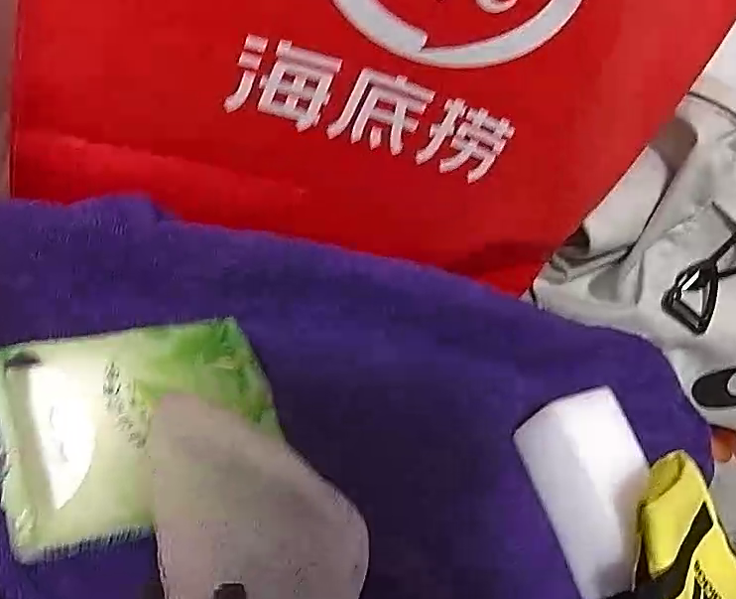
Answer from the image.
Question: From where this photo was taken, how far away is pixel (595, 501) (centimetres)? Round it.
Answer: around 22 cm

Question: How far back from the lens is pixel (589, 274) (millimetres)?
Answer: around 318 mm

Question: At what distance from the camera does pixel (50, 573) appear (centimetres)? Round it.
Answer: around 13 cm

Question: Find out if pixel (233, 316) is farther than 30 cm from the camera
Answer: no

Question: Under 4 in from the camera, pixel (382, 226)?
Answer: no

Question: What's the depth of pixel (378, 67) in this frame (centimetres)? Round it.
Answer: around 18 cm

